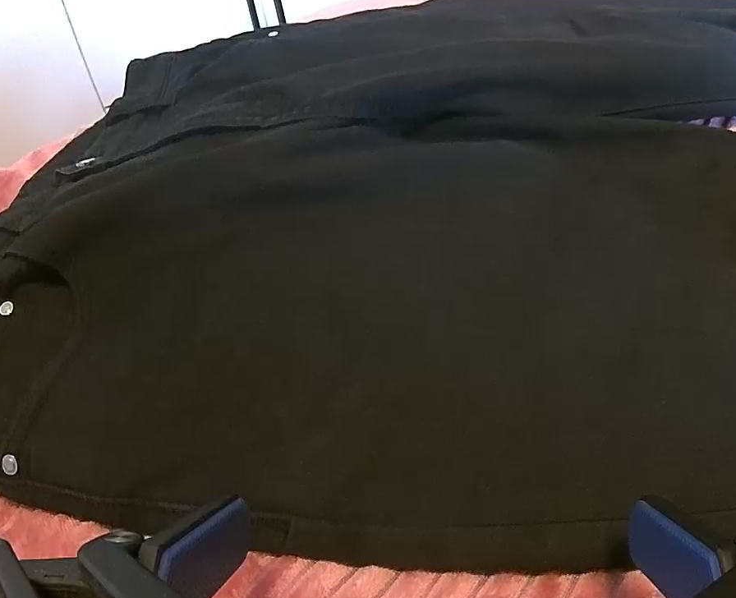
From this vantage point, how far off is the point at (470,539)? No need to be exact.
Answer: About 0.16 meters from the camera.
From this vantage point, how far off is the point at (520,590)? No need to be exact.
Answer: About 0.15 meters from the camera.
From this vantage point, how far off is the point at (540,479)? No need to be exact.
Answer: About 0.17 meters from the camera.
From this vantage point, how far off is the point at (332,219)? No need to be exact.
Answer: About 0.25 meters from the camera.
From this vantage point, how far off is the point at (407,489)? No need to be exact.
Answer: About 0.17 meters from the camera.
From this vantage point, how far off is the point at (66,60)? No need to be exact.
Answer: About 1.12 meters from the camera.
